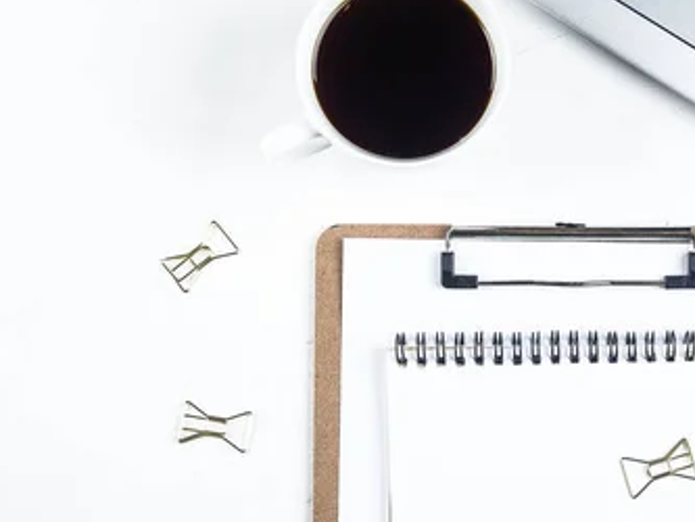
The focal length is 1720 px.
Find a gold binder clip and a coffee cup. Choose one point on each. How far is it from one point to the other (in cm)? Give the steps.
Gold binder clip: at (658, 468), depth ≈ 77.7 cm
Coffee cup: at (395, 67), depth ≈ 74.0 cm
Offset in the image plane ≈ 21.5 cm
Depth offset = 77.7 − 74.0 = 3.7 cm
Distance = √(offset in the image plane² + depth offset²) = √(21.5² + 3.7²) = 21.8 cm
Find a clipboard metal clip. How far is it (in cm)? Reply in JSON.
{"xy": [572, 236], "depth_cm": 78.5}
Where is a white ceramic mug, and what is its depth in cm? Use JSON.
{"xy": [309, 51], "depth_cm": 72.8}
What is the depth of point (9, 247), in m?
0.786
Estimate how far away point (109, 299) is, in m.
0.785
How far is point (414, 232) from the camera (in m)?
0.785
